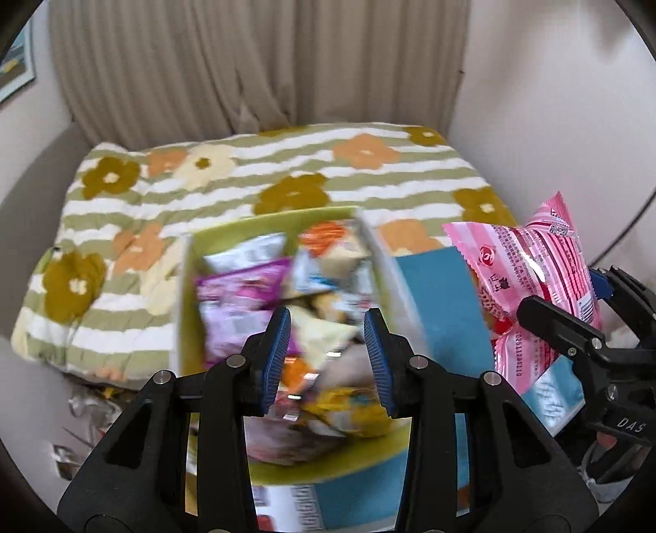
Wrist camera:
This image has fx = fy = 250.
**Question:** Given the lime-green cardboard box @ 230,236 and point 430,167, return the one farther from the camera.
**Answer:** point 430,167

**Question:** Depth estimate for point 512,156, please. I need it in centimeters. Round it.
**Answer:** about 90 cm

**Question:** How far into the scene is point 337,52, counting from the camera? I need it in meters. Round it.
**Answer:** about 0.97 m

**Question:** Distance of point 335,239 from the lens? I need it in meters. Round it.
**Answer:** about 0.31 m

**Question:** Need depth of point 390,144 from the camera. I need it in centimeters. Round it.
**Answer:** about 114 cm

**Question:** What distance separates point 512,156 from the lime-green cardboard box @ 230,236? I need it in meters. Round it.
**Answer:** about 1.26 m

